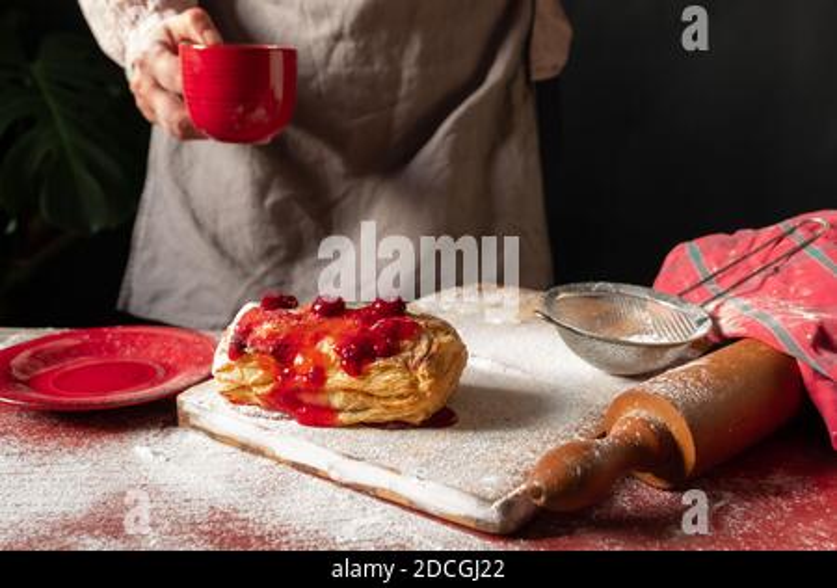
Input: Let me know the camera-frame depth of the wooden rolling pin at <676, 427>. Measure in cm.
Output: about 99.2 cm
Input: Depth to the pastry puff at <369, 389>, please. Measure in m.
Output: about 1.046 m
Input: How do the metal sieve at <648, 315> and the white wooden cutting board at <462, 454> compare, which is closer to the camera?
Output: the white wooden cutting board
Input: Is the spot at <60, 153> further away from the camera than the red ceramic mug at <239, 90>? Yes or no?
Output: yes
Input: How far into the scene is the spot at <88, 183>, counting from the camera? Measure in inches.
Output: about 70.8 in
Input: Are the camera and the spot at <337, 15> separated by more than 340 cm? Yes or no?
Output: no
